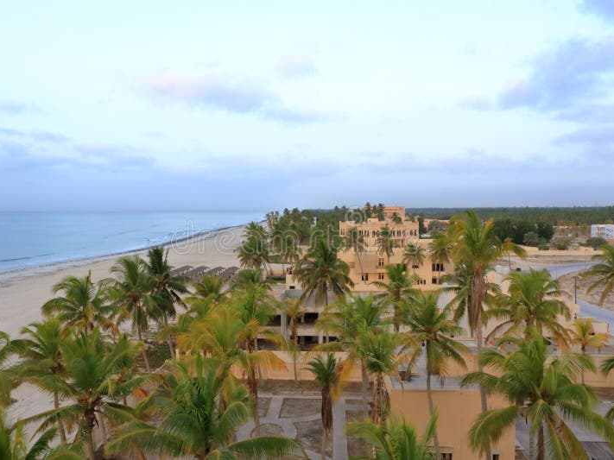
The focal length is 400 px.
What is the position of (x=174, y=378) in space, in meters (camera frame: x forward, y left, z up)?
(10.24, 3.39, -3.79)

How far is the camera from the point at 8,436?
7.63 m

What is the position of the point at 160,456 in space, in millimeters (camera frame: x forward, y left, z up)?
(8818, 3222, -4971)

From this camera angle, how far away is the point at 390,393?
1589 cm

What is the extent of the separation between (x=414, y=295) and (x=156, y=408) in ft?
47.9

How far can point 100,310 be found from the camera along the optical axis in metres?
18.9

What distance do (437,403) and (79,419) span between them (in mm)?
12315

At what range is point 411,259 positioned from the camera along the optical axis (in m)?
39.6

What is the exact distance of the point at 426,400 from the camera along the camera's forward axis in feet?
51.5

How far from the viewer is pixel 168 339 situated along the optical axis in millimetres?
22590

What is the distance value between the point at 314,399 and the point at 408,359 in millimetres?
6584

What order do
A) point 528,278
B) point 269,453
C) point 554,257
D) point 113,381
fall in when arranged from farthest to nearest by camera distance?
point 554,257 > point 528,278 > point 113,381 > point 269,453

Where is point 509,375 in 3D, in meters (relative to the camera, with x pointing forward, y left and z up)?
(11.15, -5.53, -4.01)

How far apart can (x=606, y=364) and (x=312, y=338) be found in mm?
18750

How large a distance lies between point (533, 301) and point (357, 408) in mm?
9509

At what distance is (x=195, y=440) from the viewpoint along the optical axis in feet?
27.8

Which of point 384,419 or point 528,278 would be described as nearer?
point 384,419

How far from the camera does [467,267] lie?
1639 cm

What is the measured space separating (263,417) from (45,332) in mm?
10229

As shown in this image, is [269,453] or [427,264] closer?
[269,453]

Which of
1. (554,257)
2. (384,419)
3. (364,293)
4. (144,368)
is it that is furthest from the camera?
(554,257)

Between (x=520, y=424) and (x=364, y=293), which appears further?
(x=364, y=293)

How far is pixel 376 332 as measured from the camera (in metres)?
15.0
